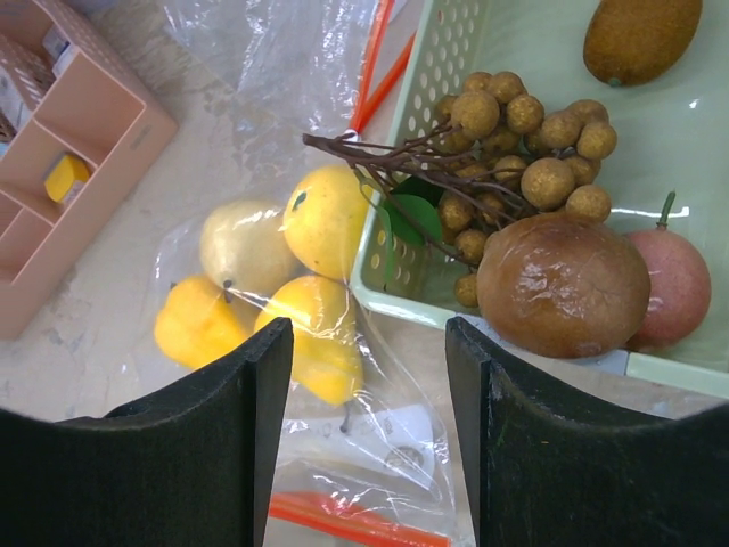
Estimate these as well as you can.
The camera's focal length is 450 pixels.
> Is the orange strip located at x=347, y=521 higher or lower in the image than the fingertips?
Lower
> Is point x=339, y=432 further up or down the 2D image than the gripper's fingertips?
Down
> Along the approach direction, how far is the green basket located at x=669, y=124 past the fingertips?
16.7 centimetres
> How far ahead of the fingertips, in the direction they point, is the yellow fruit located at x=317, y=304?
8.6 centimetres
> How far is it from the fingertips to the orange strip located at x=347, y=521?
22.2 centimetres
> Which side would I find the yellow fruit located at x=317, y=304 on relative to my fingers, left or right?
Left
